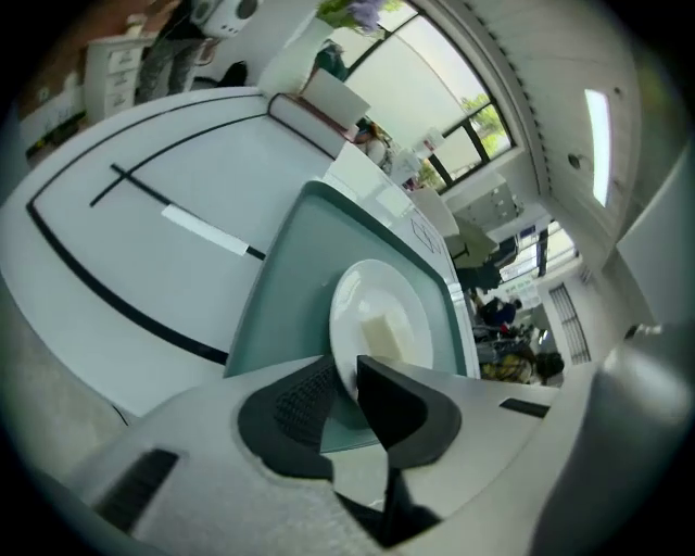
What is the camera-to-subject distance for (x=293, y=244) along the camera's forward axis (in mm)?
136

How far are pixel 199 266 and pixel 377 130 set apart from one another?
1598 mm

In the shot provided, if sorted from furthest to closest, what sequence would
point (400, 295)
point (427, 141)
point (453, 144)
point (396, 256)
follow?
1. point (453, 144)
2. point (427, 141)
3. point (396, 256)
4. point (400, 295)

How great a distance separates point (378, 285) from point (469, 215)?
3.15 meters

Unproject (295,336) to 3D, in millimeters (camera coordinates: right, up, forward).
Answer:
(-36, -42, 106)

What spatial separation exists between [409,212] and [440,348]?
1.206 ft

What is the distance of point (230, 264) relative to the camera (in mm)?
100

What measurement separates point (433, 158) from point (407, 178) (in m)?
0.87

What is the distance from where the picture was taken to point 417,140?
5.758 ft

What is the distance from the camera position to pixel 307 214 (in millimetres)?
161

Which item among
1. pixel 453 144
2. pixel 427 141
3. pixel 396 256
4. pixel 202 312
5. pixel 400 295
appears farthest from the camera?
pixel 453 144

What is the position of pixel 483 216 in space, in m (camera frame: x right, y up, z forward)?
(2.348, 1.007, 2.271)

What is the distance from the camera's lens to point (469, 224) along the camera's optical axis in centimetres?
235.3

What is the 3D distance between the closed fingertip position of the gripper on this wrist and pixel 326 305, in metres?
0.04

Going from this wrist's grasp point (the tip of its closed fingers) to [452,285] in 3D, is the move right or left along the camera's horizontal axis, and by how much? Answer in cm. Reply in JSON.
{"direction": "right", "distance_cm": 29.2}

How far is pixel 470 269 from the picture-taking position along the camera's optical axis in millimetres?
2075

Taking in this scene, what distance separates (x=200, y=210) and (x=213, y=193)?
21mm

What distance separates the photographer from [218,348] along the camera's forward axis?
0.248 feet

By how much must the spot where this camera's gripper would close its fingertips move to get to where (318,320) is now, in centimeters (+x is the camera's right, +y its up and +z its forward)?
(-3.0, 1.8, 1.3)

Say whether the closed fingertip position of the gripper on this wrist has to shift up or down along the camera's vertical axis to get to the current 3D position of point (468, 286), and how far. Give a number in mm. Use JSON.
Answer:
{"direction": "down", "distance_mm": 113}

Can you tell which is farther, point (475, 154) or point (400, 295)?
point (475, 154)

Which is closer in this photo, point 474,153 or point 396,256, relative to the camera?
point 396,256

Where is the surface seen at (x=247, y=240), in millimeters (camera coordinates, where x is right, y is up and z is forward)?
(-78, 27, 114)

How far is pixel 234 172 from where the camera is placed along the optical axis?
0.415 feet

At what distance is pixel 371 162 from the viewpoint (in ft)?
1.41

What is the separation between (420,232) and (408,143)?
2818 millimetres

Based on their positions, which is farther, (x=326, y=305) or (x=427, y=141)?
(x=427, y=141)
